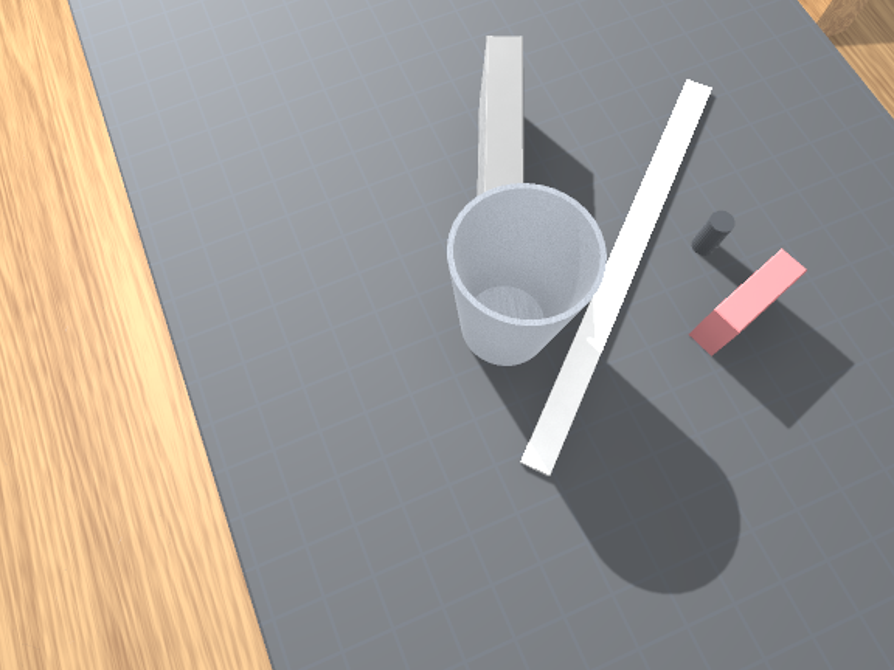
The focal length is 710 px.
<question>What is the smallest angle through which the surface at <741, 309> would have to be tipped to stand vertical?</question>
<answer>90°</answer>
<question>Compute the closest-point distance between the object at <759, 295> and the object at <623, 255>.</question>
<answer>43 mm</answer>
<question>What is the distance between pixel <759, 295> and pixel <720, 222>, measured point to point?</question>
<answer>53 mm</answer>
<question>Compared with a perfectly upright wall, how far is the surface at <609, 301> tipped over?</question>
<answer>90°</answer>
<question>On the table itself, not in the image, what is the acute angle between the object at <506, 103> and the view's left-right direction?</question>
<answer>88°</answer>
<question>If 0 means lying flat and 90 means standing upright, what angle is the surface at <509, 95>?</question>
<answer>0°</answer>
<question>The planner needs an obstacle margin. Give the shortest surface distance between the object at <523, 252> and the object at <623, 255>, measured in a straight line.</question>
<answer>14 mm</answer>
